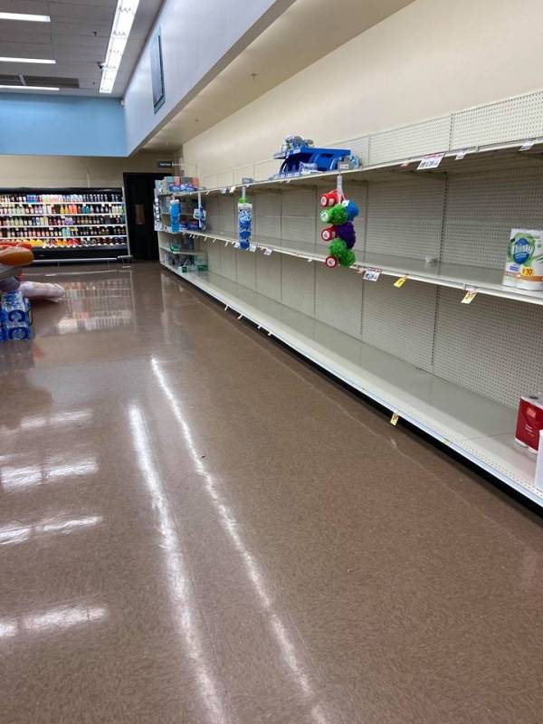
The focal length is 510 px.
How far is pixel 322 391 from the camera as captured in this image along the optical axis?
4.08 meters

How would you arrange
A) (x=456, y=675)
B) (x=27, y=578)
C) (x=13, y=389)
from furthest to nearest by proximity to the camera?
1. (x=13, y=389)
2. (x=27, y=578)
3. (x=456, y=675)

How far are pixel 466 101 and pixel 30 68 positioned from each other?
10.0 metres

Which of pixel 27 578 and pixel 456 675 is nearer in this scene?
pixel 456 675

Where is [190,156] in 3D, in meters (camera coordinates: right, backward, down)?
(-1.73, -10.86, -4.40)

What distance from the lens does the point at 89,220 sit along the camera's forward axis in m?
13.8

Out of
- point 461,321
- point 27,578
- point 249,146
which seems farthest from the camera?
point 249,146

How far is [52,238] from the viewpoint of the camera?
13.6m

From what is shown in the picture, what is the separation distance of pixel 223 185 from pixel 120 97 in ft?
22.2

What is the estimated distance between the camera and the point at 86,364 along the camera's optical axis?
4895mm

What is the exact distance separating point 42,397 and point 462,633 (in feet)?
11.3

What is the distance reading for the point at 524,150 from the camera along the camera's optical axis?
7.55ft

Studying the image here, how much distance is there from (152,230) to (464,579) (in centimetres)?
1404

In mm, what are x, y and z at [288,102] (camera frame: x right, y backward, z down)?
(188, -5691, -2905)

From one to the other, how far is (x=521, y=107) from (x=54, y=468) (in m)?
3.26

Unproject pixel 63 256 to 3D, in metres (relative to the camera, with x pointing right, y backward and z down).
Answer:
(-5.62, -13.76, -2.86)

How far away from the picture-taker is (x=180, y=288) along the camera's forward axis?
954 centimetres

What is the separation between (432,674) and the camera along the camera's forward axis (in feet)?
5.15

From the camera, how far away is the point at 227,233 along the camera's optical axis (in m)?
8.47

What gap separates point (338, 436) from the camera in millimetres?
3260

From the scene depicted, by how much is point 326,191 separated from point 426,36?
1837 mm

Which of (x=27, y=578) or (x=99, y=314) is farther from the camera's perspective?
(x=99, y=314)

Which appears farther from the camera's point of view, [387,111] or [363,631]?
[387,111]
